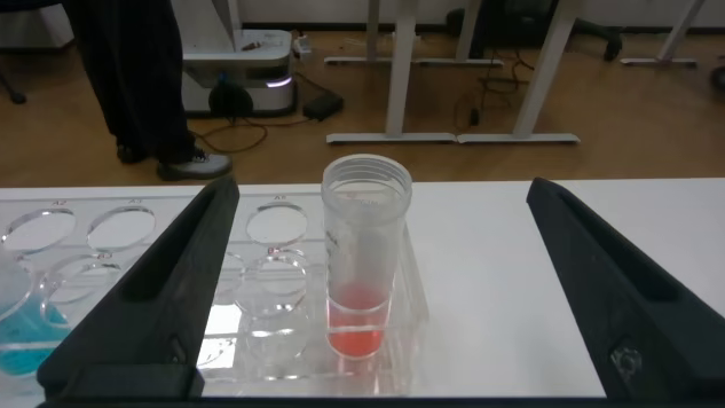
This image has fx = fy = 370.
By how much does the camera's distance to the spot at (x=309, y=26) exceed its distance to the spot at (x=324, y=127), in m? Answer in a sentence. Along the optical axis, the spot at (x=309, y=26) is offset behind the spot at (x=324, y=127) by 1.14 m.
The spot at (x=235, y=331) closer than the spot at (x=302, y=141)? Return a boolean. True
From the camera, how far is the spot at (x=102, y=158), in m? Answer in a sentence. Along the camera's viewing axis, the spot at (x=102, y=158) is 1.50 m out.
